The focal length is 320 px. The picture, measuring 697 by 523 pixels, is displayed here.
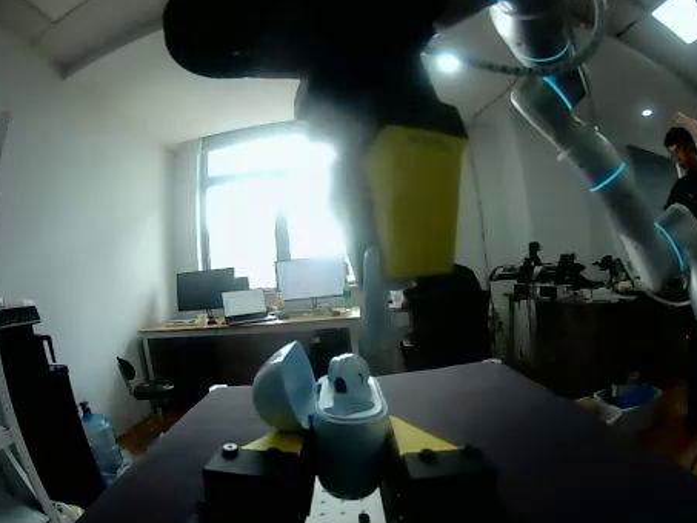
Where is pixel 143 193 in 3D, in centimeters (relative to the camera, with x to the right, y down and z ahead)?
(-177.6, -64.8, 238.8)

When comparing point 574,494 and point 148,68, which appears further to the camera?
point 148,68

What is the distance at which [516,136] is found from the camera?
97.63 inches

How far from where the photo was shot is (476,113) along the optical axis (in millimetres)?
2781

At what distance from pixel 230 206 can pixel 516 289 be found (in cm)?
260.3

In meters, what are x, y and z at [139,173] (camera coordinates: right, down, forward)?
(-1.794, -0.818, 2.311)

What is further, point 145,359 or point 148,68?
point 145,359

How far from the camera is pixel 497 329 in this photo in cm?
254.4

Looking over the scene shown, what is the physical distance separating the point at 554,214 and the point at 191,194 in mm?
3377

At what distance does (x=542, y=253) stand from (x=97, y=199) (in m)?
3.557

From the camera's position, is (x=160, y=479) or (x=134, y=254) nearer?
(x=160, y=479)

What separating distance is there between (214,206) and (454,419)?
9.838 feet

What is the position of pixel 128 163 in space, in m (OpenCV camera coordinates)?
(-1.815, -0.870, 2.162)

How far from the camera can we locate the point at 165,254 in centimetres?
268.7

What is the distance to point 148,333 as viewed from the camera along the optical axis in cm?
200.6

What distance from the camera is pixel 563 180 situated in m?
2.385

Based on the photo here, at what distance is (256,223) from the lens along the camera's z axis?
2928mm

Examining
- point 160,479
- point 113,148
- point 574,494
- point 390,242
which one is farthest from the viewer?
point 113,148

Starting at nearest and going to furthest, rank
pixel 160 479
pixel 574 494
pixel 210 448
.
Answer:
pixel 574 494 < pixel 160 479 < pixel 210 448

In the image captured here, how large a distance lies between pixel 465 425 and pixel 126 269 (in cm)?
256.5

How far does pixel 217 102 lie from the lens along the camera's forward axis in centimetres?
234.0

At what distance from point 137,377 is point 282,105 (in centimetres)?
257.4

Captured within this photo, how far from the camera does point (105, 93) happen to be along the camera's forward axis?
1683 mm
